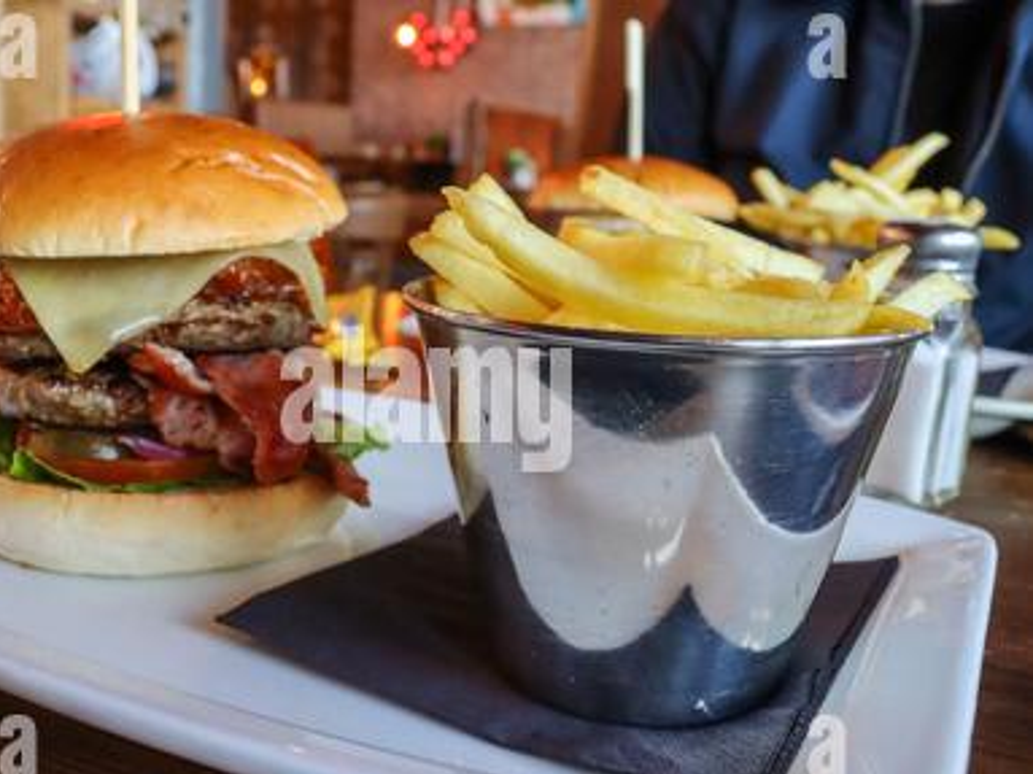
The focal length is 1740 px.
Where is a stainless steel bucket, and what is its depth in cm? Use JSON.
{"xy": [659, 505], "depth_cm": 32.0}
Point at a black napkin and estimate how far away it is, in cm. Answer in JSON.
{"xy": [462, 683], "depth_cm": 34.8}
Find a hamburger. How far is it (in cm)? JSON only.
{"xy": [141, 346], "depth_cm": 44.0}
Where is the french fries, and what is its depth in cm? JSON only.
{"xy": [659, 271], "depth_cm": 31.4}
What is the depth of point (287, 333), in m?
0.463
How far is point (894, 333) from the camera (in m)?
0.316
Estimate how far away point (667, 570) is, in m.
0.325
